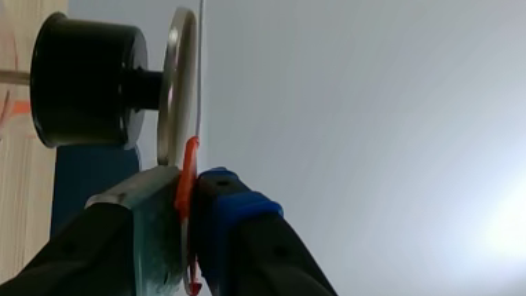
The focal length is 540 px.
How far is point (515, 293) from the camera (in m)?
2.28
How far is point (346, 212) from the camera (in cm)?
180.8
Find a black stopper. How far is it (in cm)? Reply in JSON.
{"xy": [94, 86], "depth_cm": 14.5}
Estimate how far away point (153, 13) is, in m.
1.19
